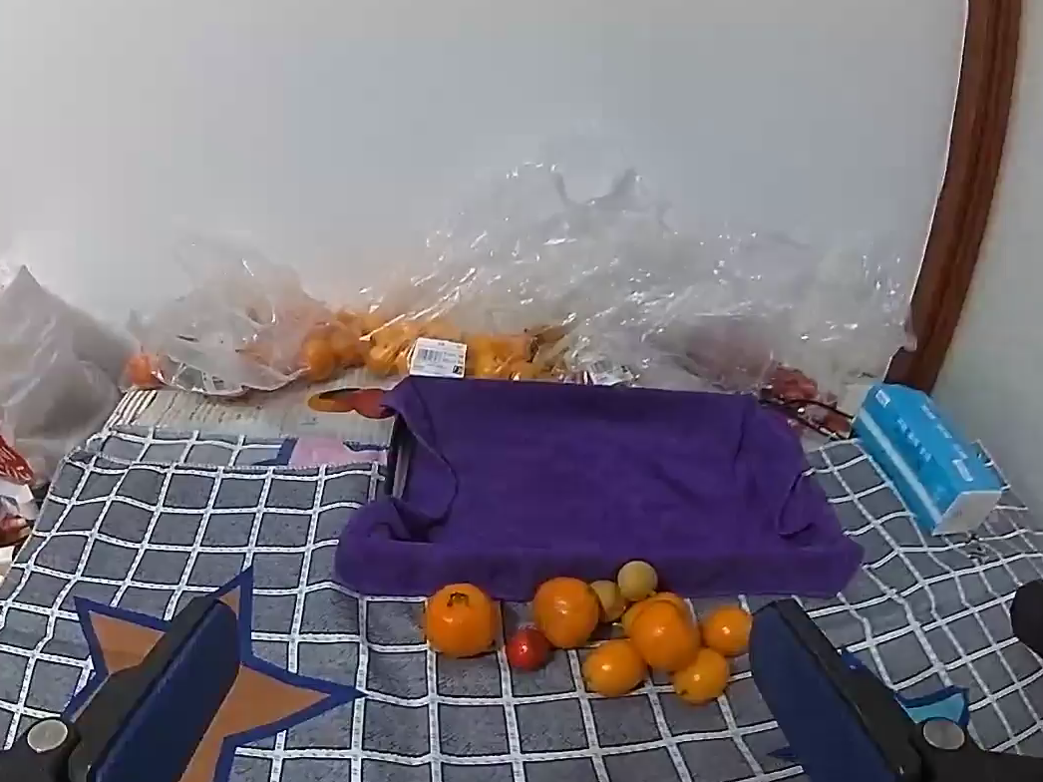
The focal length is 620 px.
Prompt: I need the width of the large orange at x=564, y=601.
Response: 37 mm.

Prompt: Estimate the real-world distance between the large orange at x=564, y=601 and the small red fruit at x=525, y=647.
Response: 34 mm.

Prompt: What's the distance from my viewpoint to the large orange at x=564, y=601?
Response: 340 mm.

